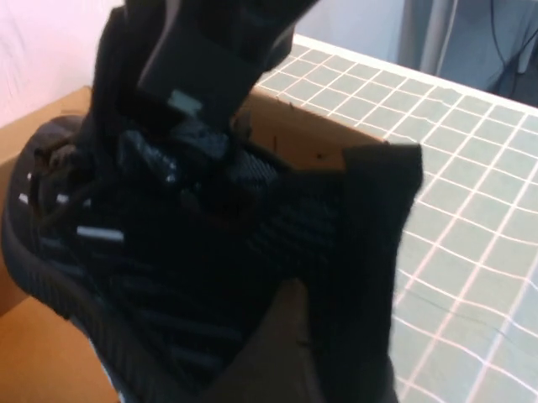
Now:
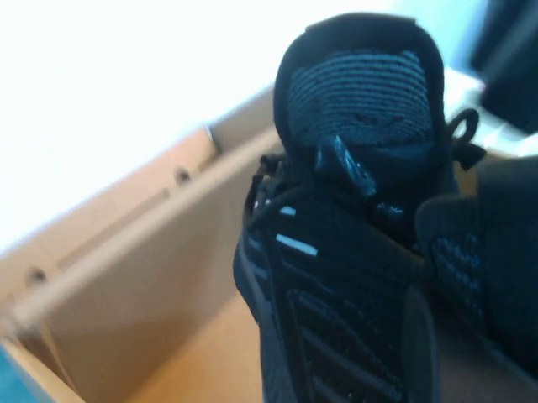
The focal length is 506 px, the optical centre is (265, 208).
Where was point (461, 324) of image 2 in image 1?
on the gripper
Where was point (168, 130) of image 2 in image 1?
[47, 82]
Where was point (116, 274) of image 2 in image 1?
out of view
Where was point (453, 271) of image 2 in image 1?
on the gripper
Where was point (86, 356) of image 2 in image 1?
out of view
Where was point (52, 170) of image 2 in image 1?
out of view
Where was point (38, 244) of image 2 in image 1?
out of view
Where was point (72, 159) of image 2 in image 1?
out of view
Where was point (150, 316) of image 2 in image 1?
out of view
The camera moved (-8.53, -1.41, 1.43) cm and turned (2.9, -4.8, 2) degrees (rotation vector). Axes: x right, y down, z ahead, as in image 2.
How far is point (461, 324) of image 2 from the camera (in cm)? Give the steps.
In image 1: it moves with the camera, so can't triangulate
Estimated depth: about 8.7 cm
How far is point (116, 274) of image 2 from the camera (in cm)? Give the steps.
In image 1: out of view, so can't triangulate
Estimated depth: about 34.2 cm
